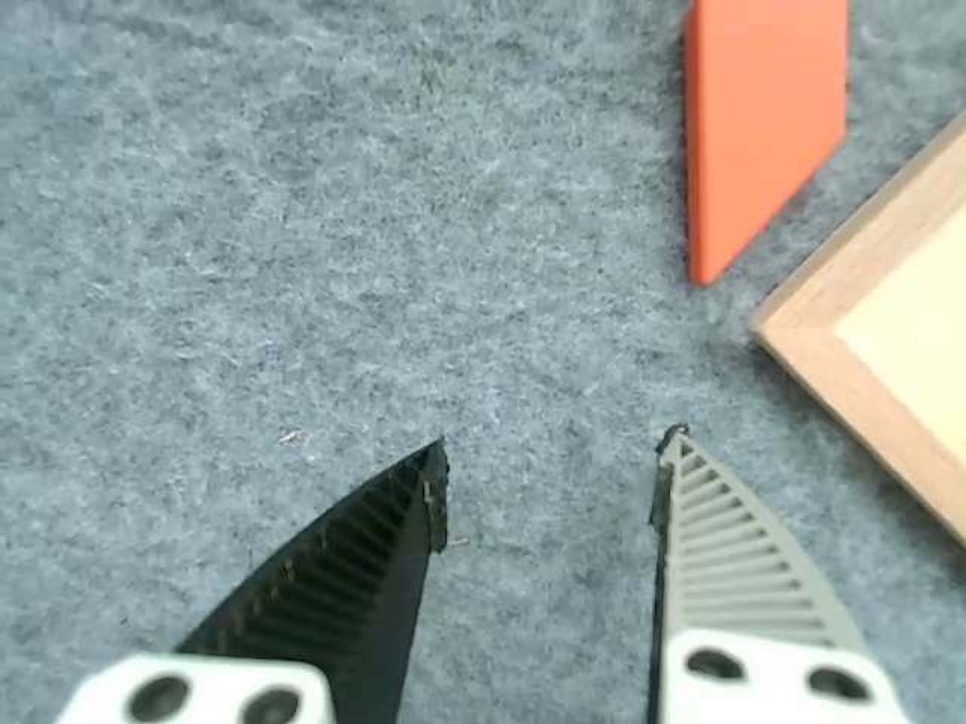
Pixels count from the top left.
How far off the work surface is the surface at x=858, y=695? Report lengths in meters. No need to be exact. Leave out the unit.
0.07
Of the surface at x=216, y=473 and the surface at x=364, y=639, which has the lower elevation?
surface at x=216, y=473
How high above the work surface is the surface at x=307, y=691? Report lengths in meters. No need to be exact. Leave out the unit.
0.07
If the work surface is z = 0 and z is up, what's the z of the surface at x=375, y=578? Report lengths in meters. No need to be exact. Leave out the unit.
0.05
